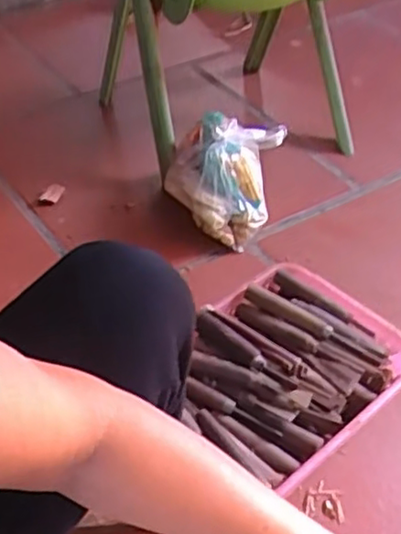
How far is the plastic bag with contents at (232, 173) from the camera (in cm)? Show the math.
Edge pixels: (235, 118), (208, 235)
Actual size ≈ 18.6 cm
Apparent size = √((235 - 208)² + (235 - 118)²) = 120 px
Focal length ≈ 660 px
Depth = focal length · actual size / apparent size = 660 · 18.6 / 120 = 102.3 cm
